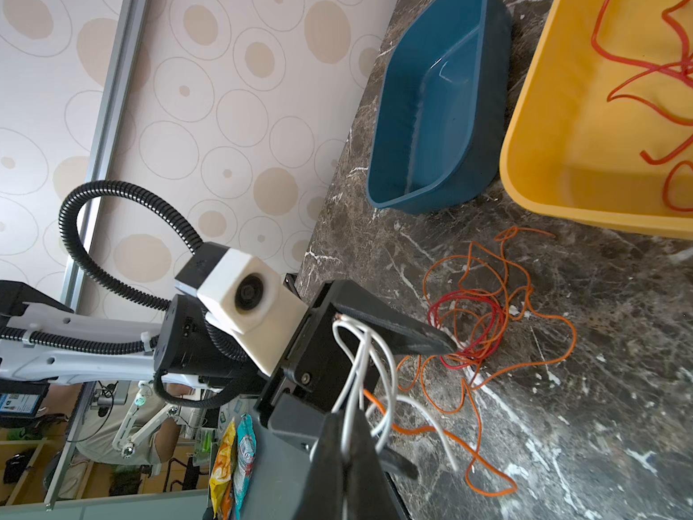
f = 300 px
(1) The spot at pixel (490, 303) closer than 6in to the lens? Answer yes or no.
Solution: no
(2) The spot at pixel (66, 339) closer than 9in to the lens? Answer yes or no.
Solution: no
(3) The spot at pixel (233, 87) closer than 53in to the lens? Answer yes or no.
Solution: yes
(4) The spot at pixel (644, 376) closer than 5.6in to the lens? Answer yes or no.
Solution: no
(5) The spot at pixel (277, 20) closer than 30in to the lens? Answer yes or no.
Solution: yes
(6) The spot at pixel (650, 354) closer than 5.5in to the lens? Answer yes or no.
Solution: no
